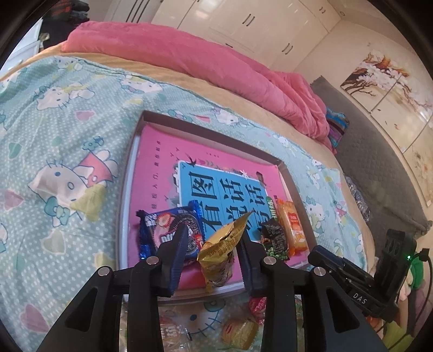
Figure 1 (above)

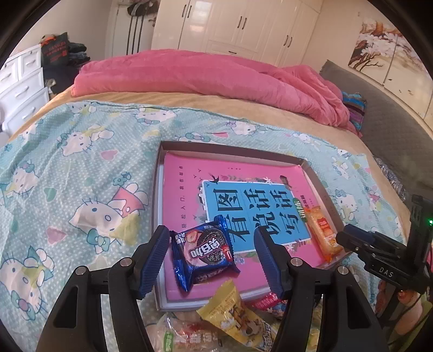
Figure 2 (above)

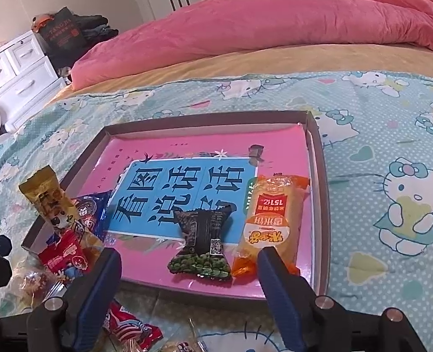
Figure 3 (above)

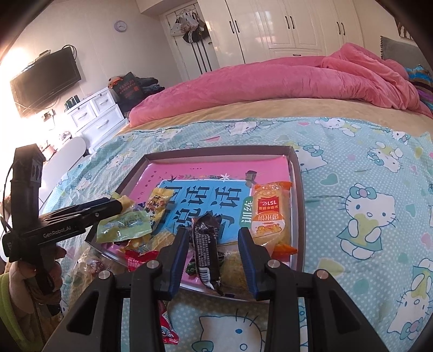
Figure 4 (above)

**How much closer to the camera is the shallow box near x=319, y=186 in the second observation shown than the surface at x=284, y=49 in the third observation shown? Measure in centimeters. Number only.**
24.8

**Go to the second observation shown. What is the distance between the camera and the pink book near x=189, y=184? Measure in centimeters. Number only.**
23.9

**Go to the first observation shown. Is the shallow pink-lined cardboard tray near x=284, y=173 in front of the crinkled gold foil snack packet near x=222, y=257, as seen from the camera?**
no

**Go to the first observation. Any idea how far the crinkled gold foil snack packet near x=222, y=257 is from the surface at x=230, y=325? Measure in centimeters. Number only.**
11.1

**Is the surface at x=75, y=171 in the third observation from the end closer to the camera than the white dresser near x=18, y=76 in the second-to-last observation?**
yes

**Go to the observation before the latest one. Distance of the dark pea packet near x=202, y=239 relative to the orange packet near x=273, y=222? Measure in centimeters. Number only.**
5.8

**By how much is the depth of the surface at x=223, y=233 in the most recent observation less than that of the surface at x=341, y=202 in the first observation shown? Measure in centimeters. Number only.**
29.2

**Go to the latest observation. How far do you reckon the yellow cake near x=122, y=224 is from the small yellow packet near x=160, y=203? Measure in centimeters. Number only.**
6.4

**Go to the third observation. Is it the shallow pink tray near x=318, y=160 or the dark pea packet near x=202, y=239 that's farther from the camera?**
shallow pink tray

